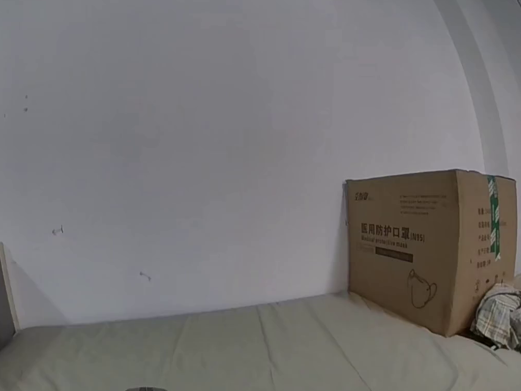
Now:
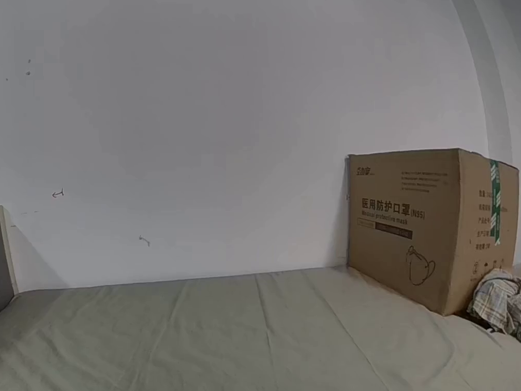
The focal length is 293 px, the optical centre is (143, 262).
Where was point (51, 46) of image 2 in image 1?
[47, 81]
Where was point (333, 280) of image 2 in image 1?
[335, 308]
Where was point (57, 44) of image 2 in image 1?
[53, 78]
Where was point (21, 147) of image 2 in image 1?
[20, 183]
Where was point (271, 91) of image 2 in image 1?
[266, 121]
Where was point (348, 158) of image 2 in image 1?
[346, 184]
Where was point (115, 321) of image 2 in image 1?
[117, 360]
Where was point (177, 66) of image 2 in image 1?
[172, 98]
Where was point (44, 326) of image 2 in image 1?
[46, 365]
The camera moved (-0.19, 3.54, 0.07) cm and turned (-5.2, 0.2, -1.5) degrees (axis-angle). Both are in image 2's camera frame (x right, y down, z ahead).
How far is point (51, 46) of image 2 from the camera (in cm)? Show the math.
Match in image 1: (47, 81)
Lens distortion: too large to triangulate
Depth by eye ≈ 98.7 cm
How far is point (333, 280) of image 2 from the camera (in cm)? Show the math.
Match in image 1: (335, 308)
Lens distortion: too large to triangulate
Depth by eye ≈ 97.7 cm
